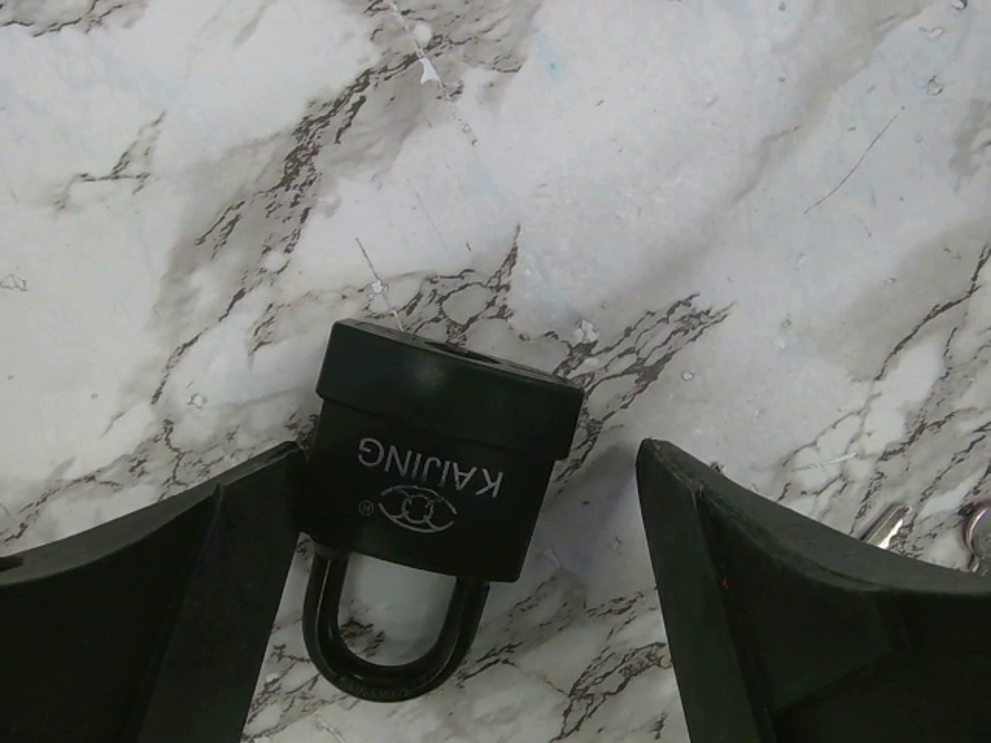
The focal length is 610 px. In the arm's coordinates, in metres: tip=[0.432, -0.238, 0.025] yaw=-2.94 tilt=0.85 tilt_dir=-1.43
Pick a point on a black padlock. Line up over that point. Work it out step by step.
Black padlock: at (442, 437)
Spot straight below the gripper: (471, 455)
Gap right in the image ≈ -0.007 m
Gap up in the image ≈ 0.007 m
Image right, in the arm's axes = (cos(yaw), sin(yaw)) = (cos(-2.94), sin(-2.94)) = (-0.980, -0.200)
Image up, in the arm's axes = (-sin(yaw), cos(yaw)) = (0.200, -0.980)
Move = gap right · image right + gap up · image up = -0.007 · (-0.980, -0.200) + 0.007 · (0.200, -0.980) = (0.008, -0.005) m
Goal = tip + move = (0.432, -0.238) + (0.008, -0.005) = (0.440, -0.243) m
Distance to move = √(0.008² + (-0.005)²) = 0.009 m
Lined up to begin with (within 0.02 m)? 0.009 < 0.02, so yes
